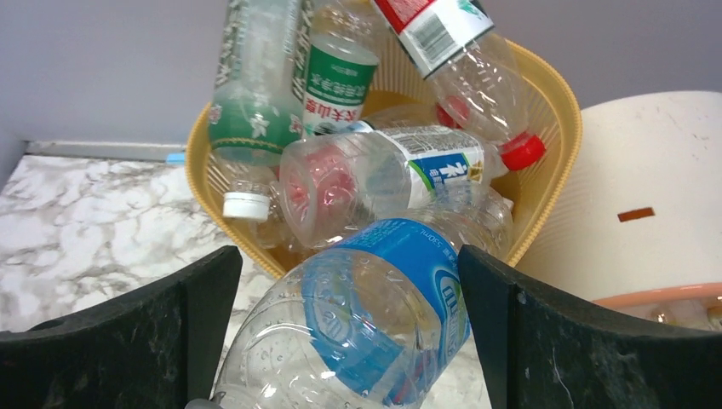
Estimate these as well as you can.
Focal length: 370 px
(1) Does a 1.4 centimetres opening suffice to grasp the red cap near [524, 149] across its width? Write 1 for yes and 0 for no.
Solution: 0
(2) The blue label near [359, 353] and the red cap near [524, 149]: which is further from the camera?
Solution: The red cap
(3) The red cap near [524, 149] is how far from the blue label near [359, 353]? (Unit: centimeters) Roughly is fine.
Solution: 23 centimetres
